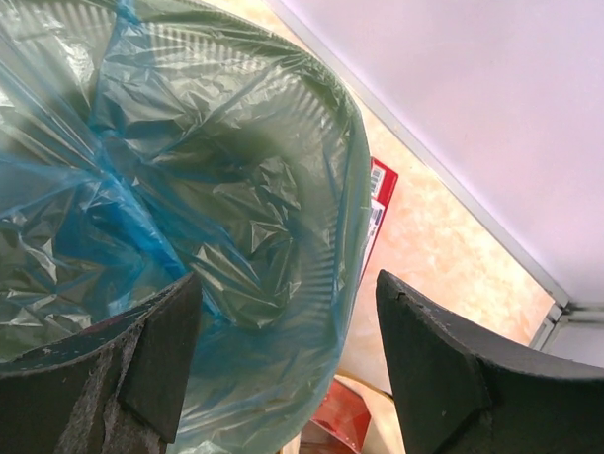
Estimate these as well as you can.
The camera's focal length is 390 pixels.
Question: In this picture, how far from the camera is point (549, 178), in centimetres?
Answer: 51.1 cm

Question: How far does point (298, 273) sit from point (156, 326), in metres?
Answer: 0.155 m

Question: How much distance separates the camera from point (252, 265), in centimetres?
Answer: 26.9 cm

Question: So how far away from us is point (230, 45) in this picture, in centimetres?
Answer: 23.0 cm

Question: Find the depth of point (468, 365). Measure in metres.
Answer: 0.072 m

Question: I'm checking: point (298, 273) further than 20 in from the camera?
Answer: no

